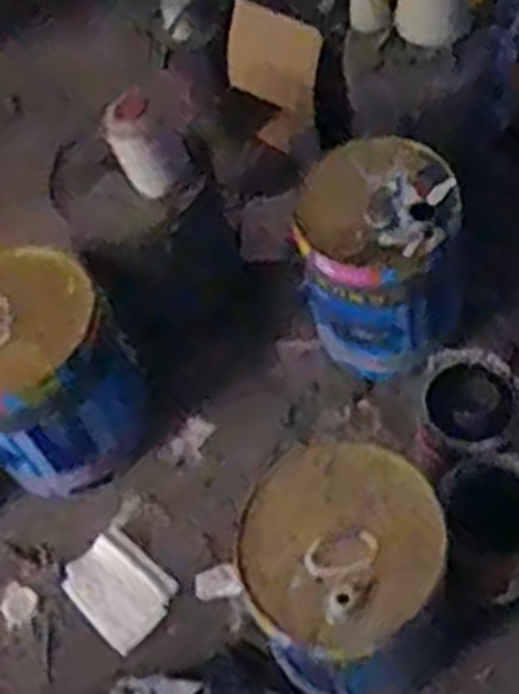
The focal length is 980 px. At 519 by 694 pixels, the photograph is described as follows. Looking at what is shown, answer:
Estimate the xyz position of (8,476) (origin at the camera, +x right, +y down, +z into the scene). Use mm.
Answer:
(-389, 199, 1635)

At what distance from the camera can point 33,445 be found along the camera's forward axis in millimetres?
1618

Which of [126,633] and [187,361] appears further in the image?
[187,361]

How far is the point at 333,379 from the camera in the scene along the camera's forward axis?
1690mm

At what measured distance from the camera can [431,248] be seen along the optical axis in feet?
4.901

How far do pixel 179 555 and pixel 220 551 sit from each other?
0.063m

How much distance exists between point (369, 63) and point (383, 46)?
0.053 meters

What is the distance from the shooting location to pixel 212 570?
158.1 centimetres

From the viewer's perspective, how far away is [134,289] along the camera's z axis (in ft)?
6.269

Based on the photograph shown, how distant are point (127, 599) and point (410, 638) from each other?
17.71 inches

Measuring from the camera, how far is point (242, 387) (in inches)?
68.70

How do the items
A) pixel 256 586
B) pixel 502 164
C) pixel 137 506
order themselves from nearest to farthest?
pixel 256 586, pixel 137 506, pixel 502 164

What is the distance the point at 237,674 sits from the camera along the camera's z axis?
4.836 ft

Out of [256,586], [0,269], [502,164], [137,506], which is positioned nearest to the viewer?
[256,586]

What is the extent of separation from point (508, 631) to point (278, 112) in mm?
1046

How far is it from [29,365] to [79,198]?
0.985 feet

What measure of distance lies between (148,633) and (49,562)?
0.196 meters

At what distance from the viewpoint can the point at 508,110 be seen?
6.344 feet

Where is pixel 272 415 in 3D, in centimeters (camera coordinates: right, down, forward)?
(2.5, 11.7, 174.9)

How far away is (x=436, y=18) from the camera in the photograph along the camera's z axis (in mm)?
1639

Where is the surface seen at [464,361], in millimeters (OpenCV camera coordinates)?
(319, 23, 1501)

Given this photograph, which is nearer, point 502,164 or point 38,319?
point 38,319
